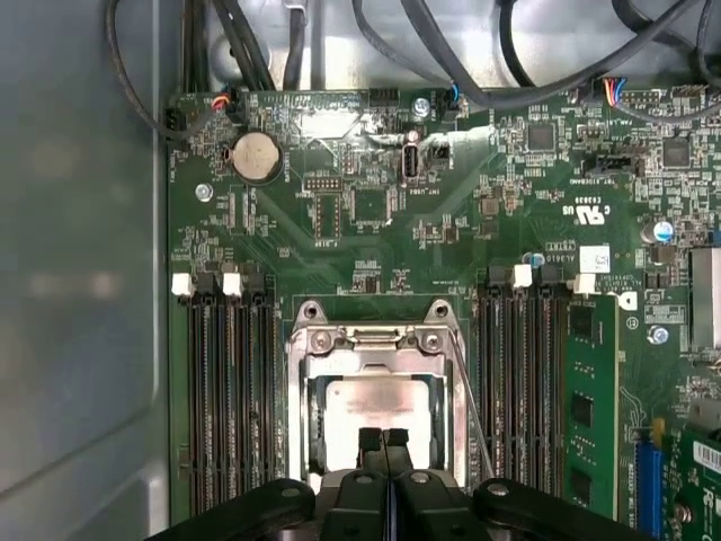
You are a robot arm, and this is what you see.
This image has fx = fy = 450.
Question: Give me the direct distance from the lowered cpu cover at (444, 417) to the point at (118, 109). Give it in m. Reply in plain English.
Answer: Going straight from the lowered cpu cover at (444, 417) to the point at (118, 109) covers 0.173 m.

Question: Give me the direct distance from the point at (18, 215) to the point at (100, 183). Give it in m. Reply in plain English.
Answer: Going straight from the point at (18, 215) to the point at (100, 183) covers 0.040 m.

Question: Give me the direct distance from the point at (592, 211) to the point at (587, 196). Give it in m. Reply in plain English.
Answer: Going straight from the point at (592, 211) to the point at (587, 196) covers 0.007 m.

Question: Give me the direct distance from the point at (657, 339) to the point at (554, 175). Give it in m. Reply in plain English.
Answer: Going straight from the point at (657, 339) to the point at (554, 175) covers 0.082 m.

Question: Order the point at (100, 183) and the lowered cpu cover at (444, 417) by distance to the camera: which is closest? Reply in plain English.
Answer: Checking the point at (100, 183) against the lowered cpu cover at (444, 417), the one with less depth is the point at (100, 183).

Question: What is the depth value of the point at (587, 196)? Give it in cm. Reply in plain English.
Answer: The point at (587, 196) lies at roughly 19.1 cm from the camera.

